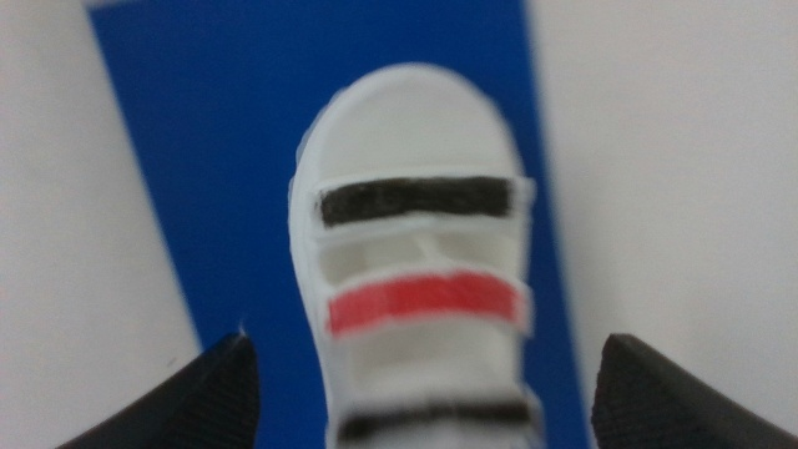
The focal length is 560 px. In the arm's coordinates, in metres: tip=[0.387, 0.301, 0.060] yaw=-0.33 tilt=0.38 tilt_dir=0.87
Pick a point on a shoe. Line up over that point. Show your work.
Shoe: pixel (418, 299)
Spot straight below the gripper: (425, 379)
Offset right in the image ≈ -0.003 m
Offset up in the image ≈ 0.017 m
Image right, in the arm's axes = (cos(yaw), sin(yaw)) = (cos(-0.33), sin(-0.33)) = (0.946, -0.324)
Image up, in the arm's axes = (-sin(yaw), cos(yaw)) = (0.324, 0.946)
Move = offset right × image right + offset up × image up = -0.003 × (0.946, -0.324) + 0.017 × (0.324, 0.946) = (0.003, 0.017) m
Goal = tip + move = (0.387, 0.301) + (0.003, 0.017) = (0.390, 0.318) m
Distance to move = √(0.003² + 0.017²) = 0.017 m
Already lined up (within 0.02 m)? 0.017 < 0.02, so yes
